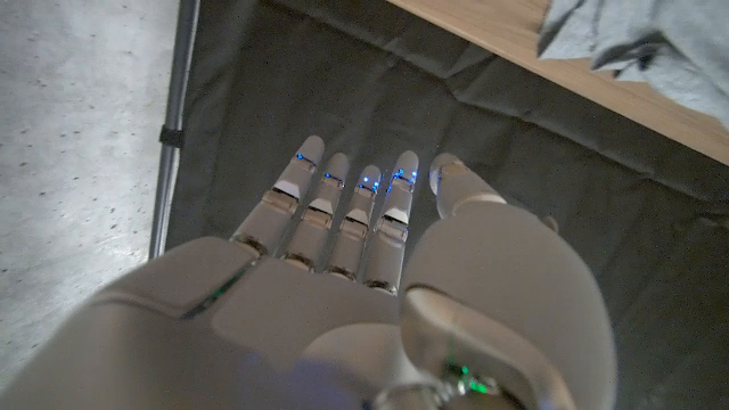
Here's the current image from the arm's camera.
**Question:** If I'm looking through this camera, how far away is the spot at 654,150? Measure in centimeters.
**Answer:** 32.2 cm

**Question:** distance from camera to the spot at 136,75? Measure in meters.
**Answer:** 0.385 m

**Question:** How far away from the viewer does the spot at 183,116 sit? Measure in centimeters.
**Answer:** 37.8 cm

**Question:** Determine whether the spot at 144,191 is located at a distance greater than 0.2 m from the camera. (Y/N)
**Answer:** Y

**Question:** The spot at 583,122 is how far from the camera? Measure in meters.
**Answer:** 0.321 m

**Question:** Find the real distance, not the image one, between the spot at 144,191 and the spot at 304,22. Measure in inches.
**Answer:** 16.6 in

